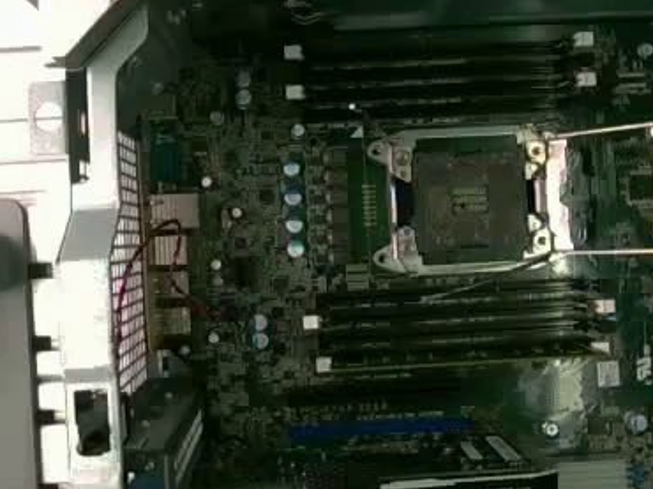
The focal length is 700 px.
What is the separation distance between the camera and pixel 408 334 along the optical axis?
1.197 feet

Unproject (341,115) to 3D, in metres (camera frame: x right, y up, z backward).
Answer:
(0.008, 0.067, -0.361)

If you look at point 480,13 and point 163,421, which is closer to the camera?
point 163,421

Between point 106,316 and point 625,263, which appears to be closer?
point 106,316

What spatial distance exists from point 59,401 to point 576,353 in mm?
274

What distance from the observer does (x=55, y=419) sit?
0.381 metres

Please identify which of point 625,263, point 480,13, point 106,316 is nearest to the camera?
point 106,316

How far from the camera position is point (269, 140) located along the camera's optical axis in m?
0.361

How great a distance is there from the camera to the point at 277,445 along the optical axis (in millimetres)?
363

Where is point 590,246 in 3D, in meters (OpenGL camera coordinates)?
(0.138, -0.001, -0.371)

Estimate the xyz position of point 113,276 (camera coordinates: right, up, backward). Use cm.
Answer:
(-7.1, -1.1, -23.3)

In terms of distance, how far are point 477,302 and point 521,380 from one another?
0.047 metres

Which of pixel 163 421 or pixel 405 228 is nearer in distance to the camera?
pixel 163 421

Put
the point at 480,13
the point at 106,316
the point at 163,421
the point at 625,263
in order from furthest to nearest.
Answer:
1. the point at 625,263
2. the point at 480,13
3. the point at 163,421
4. the point at 106,316

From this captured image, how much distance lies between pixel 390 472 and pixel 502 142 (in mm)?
174

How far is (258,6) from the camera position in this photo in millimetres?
316

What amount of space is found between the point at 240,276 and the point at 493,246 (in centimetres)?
13.1

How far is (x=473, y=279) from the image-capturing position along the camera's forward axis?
36.6 cm

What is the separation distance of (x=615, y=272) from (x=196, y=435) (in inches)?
8.99

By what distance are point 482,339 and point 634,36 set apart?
18.0 cm

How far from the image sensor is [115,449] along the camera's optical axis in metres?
0.211

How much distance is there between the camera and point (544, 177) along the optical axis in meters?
0.362

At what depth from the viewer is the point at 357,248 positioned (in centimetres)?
36.4
